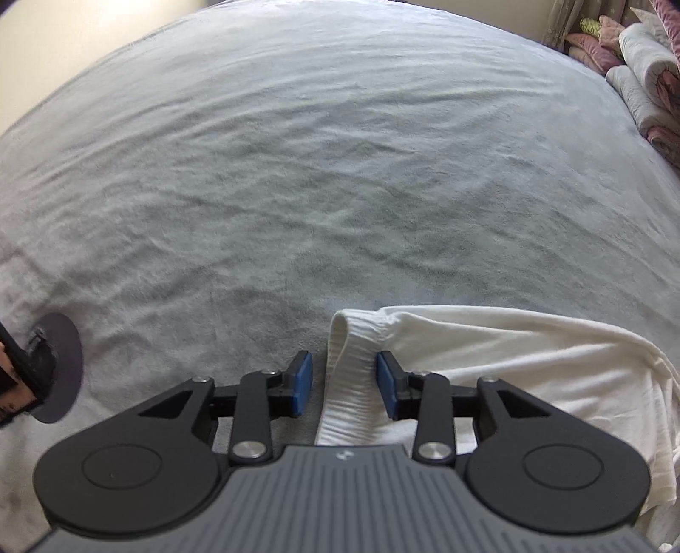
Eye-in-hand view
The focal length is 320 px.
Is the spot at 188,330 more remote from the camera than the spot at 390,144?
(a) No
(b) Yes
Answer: a
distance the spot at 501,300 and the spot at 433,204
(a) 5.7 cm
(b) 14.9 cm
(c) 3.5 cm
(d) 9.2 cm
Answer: d
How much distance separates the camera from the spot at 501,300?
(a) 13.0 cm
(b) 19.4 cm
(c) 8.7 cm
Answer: b
